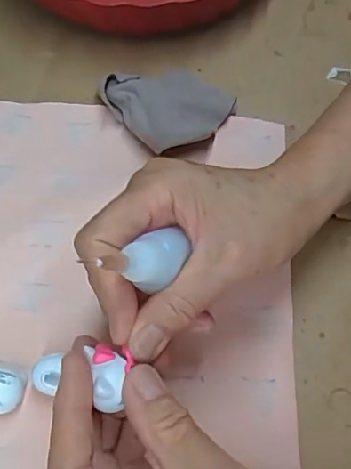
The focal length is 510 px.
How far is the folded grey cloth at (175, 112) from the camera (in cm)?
36.8
